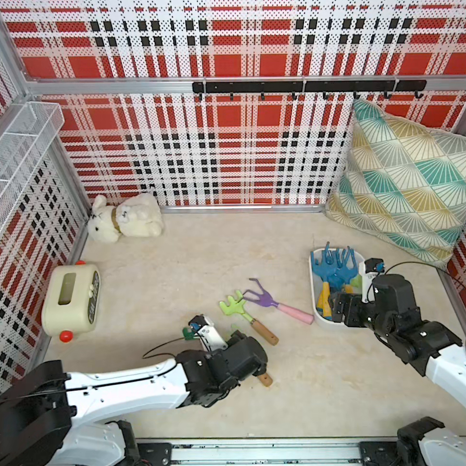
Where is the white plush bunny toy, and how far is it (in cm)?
(140, 215), 106.7 cm
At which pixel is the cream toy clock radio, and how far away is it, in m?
(71, 297), 0.900 m
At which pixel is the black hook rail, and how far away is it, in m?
(386, 86), 0.906 m
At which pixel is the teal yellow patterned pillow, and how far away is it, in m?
(408, 187), 0.936 m
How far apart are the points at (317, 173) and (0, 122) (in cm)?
90.9
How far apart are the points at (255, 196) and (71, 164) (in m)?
0.620
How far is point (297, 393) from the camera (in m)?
0.856
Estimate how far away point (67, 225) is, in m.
1.176
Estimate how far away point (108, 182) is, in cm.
121.1
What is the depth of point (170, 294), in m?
1.026
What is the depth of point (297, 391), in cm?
85.3
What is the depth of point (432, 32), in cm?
83.7
